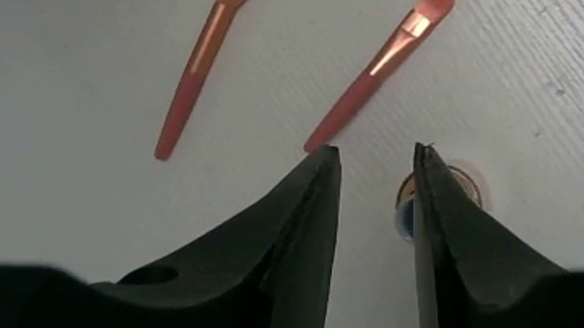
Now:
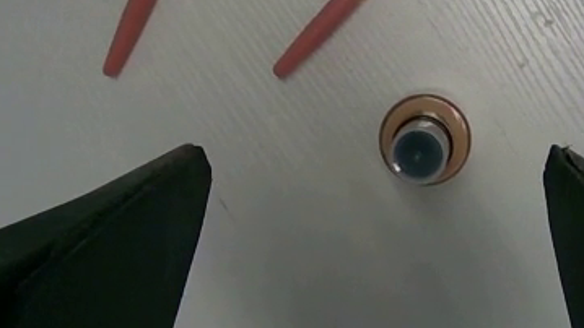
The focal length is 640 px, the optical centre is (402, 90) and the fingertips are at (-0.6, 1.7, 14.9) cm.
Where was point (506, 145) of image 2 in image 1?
[527, 213]
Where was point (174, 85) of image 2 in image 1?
[217, 165]
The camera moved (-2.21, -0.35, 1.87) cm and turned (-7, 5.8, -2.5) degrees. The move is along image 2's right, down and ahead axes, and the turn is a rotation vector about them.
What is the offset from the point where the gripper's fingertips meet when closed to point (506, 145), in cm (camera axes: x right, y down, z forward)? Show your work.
Same point in image 1: (527, 213)
Lens distortion: small
Corrected for the turn = (527, 213) rotated by (7, -5.8, 2.5) degrees = (456, 136)
Shift in x = 456 − 506 = -50 px
Pixels from centre = 456 − 402 = 54 px
Depth = (focal length × move right − pixels from centre × move ahead) / shift = (640 × (-2.21) − 54 × 1.87) / (-50) = (-1414.4 − 100.98) / (-50) = -1515.38 / (-50) = 30.3 cm
Right of the camera = (x − centre x) × depth / focal length = (506 − 402) × 30.3 / 640 = 4.9 cm
Down from the camera = (y − centre y) × depth / focal length = (145 − 90) × 30.3 / 640 = 2.6 cm
From the fingertips = (right, down, depth) − fingertips = (4.9, 2.6, 30.3) − (-0.6, 1.7, 14.9) = (5.5, 0.9, 15.4) cm
Is that point where the fingertips would close? no
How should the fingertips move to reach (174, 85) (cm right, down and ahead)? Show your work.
Same point in image 1: (217, 165)
Lens distortion: small
Corrected for the turn = (217, 165) rotated by (7, -5.8, 2.5) degrees = (144, 78)
Shift in x = 144 − 174 = -30 px
Pixels from centre = 144 − 402 = -258 px
Depth = (focal length × move right − pixels from centre × move ahead) / shift = (640 × (-2.21) − (-258) × 1.87) / (-30) = (-1414.4 − (-482.46)) / (-30) = -931.94 / (-30) = 31.1 cm
Right of the camera = (x − centre x) × depth / focal length = (174 − 402) × 31.1 / 640 = -11.1 cm
Down from the camera = (y − centre y) × depth / focal length = (85 − 90) × 31.1 / 640 = -0.2 cm
From the fingertips = (right, down, depth) − fingertips = (-11.1, -0.2, 31.1) − (-0.6, 1.7, 14.9) = (-10.5, -1.9, 16.2) cm
Is that point where the fingertips would close? no
